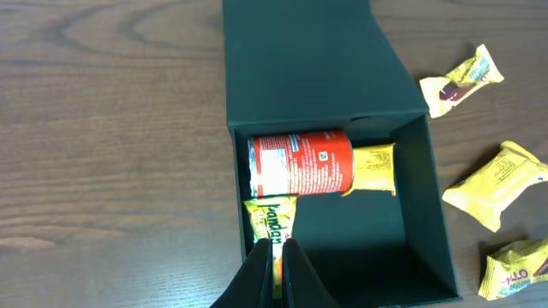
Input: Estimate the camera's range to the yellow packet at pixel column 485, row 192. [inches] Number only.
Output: 12.6
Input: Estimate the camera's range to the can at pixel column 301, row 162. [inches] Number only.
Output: 10.5
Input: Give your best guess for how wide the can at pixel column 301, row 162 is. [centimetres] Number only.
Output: 6.1
